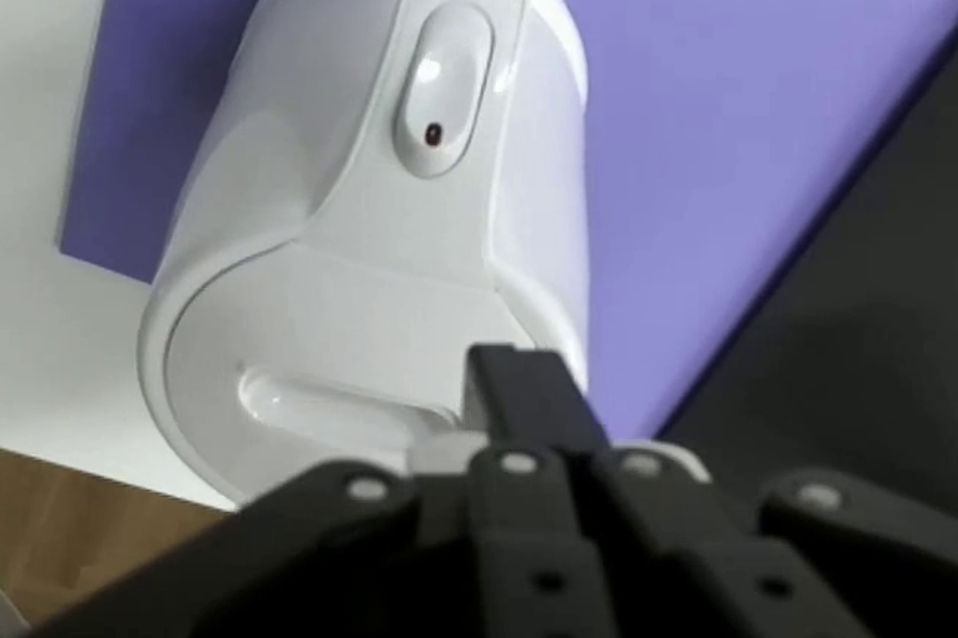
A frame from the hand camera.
<question>What depth would a depth sensor at the camera report for the oval switch, in cm? A rough figure will do.</question>
<answer>24</answer>
<question>Along whichever side is longest, how long is the oval switch, in cm? A rough figure will do.</question>
<answer>4</answer>
<question>Calculate the distance from the oval switch at (446, 88) to the kettle at (357, 316). Use cm. A rough figure will do.</question>
<answer>6</answer>
<question>Is the width of the oval switch above 3 cm? Answer yes or no.</question>
<answer>no</answer>
